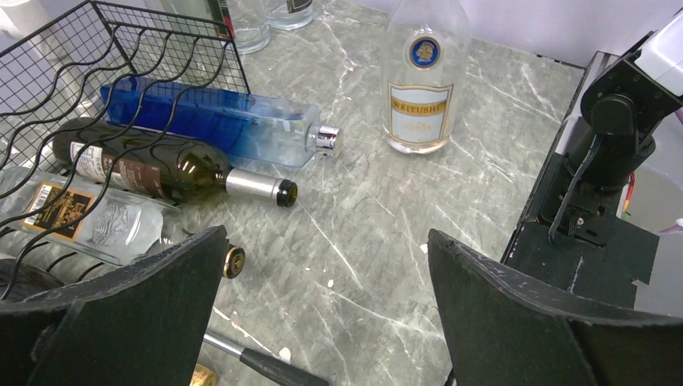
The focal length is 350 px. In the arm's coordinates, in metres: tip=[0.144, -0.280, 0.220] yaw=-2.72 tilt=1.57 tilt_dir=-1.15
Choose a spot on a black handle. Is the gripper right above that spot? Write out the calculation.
Black handle: at (269, 366)
Going straight down, the gripper lands at: (337, 360)
Gap right in the picture ≈ -0.058 m
Gap up in the picture ≈ -0.008 m
Picture right, in the arm's axes = (cos(yaw), sin(yaw)) = (cos(-2.72), sin(-2.72)) = (-0.912, -0.409)
Picture up, in the arm's axes = (-sin(yaw), cos(yaw)) = (0.409, -0.912)
Move = gap right * picture right + gap up * picture up = -0.058 * (-0.912, -0.409) + (-0.008) * (0.409, -0.912) = (0.050, 0.031) m
Target = tip + move = (0.144, -0.280) + (0.050, 0.031) = (0.194, -0.249) m
Distance to move = sqrt(0.050^2 + 0.031^2) = 0.059 m
Lined up (within 0.02 m)? 0.059 >= 0.02, so no
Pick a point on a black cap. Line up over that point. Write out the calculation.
Black cap: at (287, 189)
Going straight down, the gripper lands at: (337, 360)
Gap right in the picture ≈ -0.049 m
Gap up in the picture ≈ 0.139 m
Picture right, in the arm's axes = (cos(yaw), sin(yaw)) = (cos(-2.72), sin(-2.72)) = (-0.912, -0.409)
Picture up, in the arm's axes = (-sin(yaw), cos(yaw)) = (0.409, -0.912)
Move = gap right * picture right + gap up * picture up = -0.049 * (-0.912, -0.409) + 0.139 * (0.409, -0.912) = (0.102, -0.107) m
Target = tip + move = (0.144, -0.280) + (0.102, -0.107) = (0.246, -0.387) m
Distance to move = sqrt(0.102^2 + (-0.107)^2) = 0.148 m
Lined up before the move (within 0.02 m)? 0.148 >= 0.02, so no
